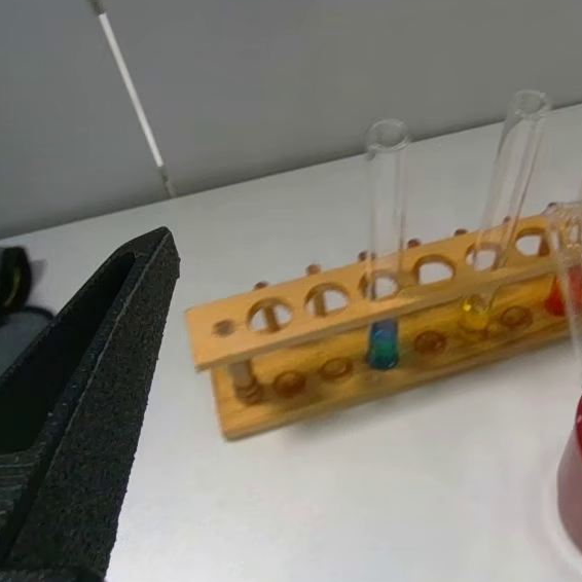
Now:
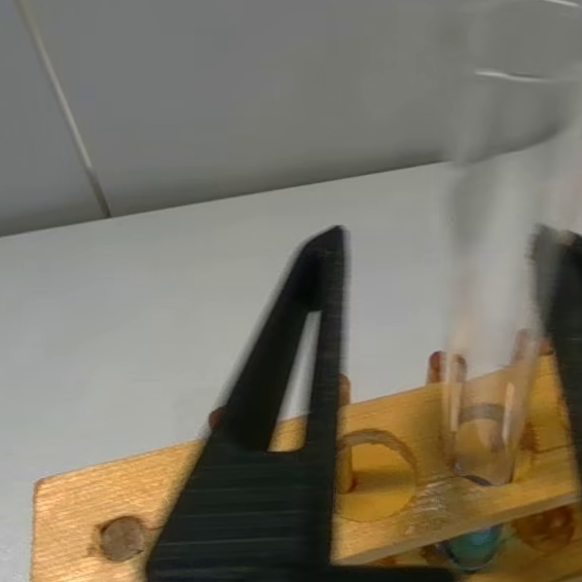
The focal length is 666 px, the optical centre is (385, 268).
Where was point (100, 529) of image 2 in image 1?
[215, 325]
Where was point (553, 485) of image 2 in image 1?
[406, 299]
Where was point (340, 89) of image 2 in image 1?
[314, 108]
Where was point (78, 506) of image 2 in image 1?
[205, 317]
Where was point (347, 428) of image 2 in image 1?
[317, 282]
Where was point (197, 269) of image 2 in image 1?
[233, 226]
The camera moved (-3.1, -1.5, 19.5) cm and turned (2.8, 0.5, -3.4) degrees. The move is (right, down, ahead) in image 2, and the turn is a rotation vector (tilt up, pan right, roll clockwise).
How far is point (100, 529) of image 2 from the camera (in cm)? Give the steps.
Same point in image 1: (215, 325)
Lens distortion: small
Without the rotation = (215, 325) rotated by (-2.8, -0.5, 3.4) degrees = (204, 348)
Disparity in y = 348 - 529 = -181 px
Pixels from centre = 348 - 268 = 80 px
Depth = (focal length × move down - pixels from centre × move ahead) / disparity = (666 × (-1.5) - 80 × 19.5) / (-181) = (-999 - 1560) / (-181) = -2559 / (-181) = 14.1 cm
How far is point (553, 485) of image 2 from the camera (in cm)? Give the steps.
Same point in image 1: (406, 299)
Lens distortion: small
Without the rotation = (406, 299) rotated by (-2.8, -0.5, 3.4) degrees = (397, 333)
Disparity in x = 397 - 553 = -156 px
Pixels from centre = 397 - 385 = 12 px
Depth = (focal length × move right - pixels from centre × move ahead) / disparity = (666 × (-3.1) - 12 × 19.5) / (-156) = (-2064.6 - 234) / (-156) = -2298.6 / (-156) = 14.7 cm
